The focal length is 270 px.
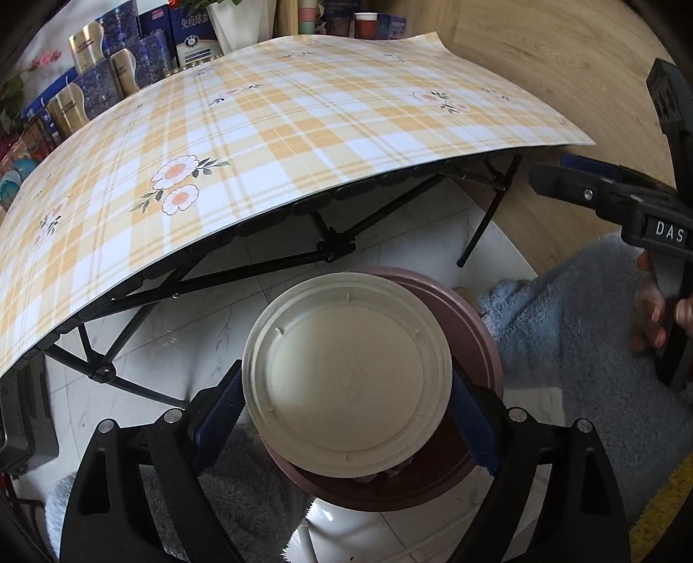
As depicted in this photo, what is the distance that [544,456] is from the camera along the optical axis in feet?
0.17

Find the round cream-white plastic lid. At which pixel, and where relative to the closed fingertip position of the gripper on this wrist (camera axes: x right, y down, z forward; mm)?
(347,373), offset (1, -1, -29)

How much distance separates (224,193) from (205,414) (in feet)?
0.40

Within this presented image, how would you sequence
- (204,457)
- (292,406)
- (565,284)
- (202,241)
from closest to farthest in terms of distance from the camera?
1. (204,457)
2. (292,406)
3. (202,241)
4. (565,284)

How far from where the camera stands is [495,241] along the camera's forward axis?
79.1 cm

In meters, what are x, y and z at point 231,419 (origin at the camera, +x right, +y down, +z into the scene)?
(-0.043, 0.050, 0.086)

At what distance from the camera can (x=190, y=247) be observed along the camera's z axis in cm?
12.2

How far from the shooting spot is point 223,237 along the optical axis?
5.10 inches

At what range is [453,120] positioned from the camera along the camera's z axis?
0.21 metres

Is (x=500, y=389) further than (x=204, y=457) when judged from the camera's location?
Yes

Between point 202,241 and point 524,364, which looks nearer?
point 202,241

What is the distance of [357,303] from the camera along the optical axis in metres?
0.11

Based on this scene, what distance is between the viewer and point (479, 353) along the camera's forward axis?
0.27 m

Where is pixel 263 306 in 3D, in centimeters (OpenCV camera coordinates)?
(-20.3, 4.7, 64.7)

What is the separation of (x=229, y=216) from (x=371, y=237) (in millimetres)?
662

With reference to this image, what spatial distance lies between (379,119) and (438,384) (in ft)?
0.67

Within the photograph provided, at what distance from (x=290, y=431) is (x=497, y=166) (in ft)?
2.03

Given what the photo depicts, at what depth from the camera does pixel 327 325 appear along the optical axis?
110 millimetres
